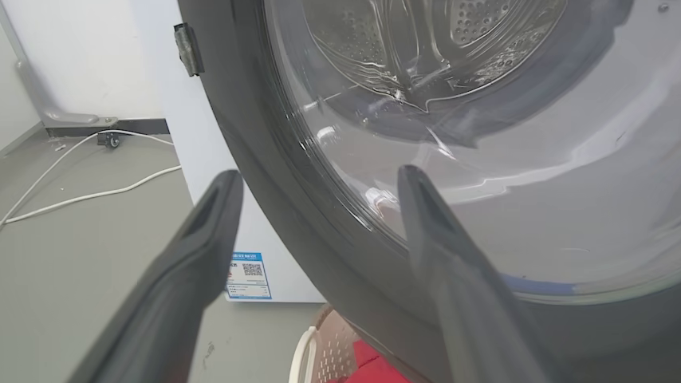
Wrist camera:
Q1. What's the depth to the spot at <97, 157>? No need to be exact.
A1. 42 inches

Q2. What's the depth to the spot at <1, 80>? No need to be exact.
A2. 37 inches

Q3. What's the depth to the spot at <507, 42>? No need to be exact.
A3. 15 inches

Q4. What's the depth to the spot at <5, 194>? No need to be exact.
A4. 37 inches

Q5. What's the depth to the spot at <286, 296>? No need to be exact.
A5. 24 inches

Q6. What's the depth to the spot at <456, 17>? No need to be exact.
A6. 15 inches

